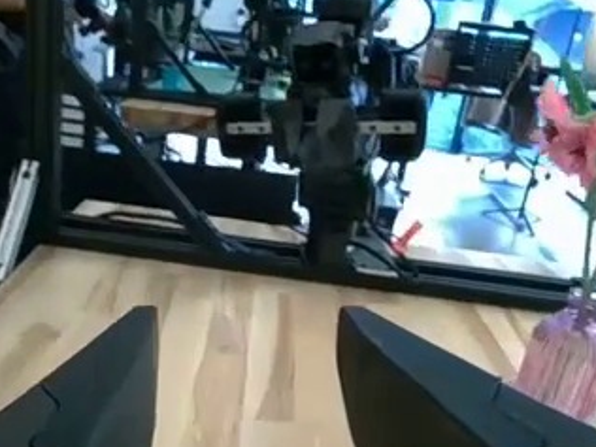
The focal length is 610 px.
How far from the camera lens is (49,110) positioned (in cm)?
67.3

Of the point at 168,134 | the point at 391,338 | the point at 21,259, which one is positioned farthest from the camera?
the point at 168,134

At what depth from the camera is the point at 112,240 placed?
0.740 meters

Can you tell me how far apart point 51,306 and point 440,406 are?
1.941ft

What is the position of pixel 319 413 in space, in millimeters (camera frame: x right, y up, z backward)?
(16, -158, -513)

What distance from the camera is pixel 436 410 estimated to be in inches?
2.92

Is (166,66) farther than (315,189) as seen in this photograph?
Yes

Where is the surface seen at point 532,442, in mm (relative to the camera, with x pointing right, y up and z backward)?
(23, -22, -65)

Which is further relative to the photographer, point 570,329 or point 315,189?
point 315,189

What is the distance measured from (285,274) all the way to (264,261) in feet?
0.098

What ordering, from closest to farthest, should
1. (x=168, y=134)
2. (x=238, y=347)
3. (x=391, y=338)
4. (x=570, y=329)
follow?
(x=391, y=338)
(x=570, y=329)
(x=238, y=347)
(x=168, y=134)

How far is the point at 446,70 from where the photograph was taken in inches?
161.24

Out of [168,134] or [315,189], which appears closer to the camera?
[315,189]

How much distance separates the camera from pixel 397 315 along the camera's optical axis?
705mm

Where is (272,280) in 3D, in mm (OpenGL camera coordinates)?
(-33, -68, -742)

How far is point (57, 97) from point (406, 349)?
0.671 metres

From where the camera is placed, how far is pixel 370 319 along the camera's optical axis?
10.2 cm

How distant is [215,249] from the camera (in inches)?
29.54

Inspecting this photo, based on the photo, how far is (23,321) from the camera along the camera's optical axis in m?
0.561

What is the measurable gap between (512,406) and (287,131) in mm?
478

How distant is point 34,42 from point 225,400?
440mm

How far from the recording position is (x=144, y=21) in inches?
68.42

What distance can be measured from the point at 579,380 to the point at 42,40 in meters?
0.607
